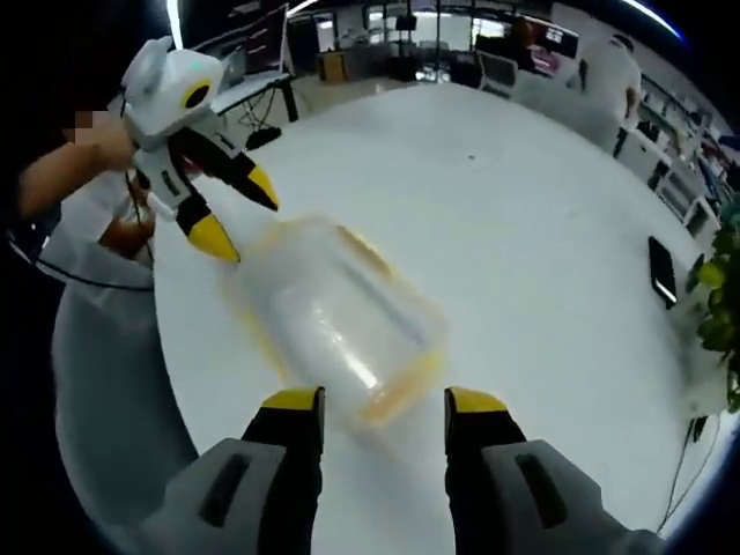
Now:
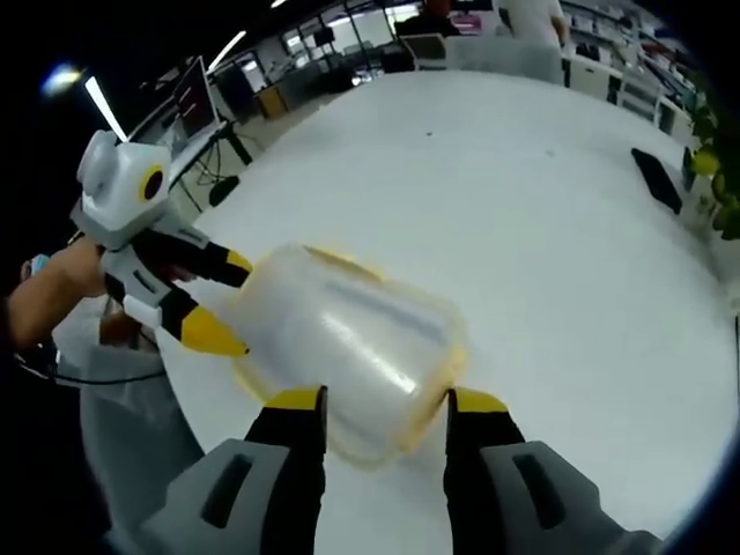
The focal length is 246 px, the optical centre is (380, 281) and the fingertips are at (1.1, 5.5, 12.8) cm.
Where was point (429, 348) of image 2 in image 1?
[410, 347]
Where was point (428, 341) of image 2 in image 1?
[414, 339]
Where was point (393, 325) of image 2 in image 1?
[389, 316]
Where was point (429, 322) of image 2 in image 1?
[418, 326]
